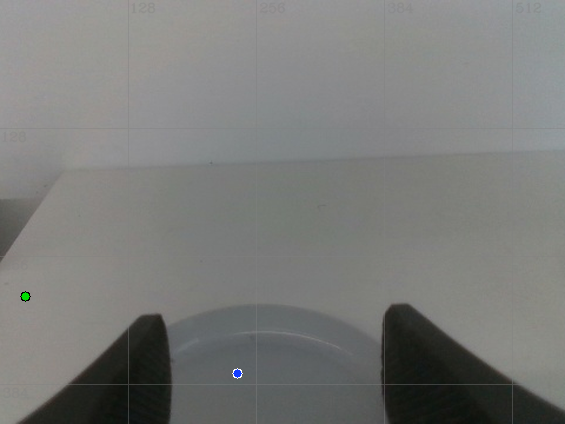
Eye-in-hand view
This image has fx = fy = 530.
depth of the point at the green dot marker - 16 inches
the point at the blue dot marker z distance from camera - 13 inches
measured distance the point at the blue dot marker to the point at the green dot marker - 8 inches
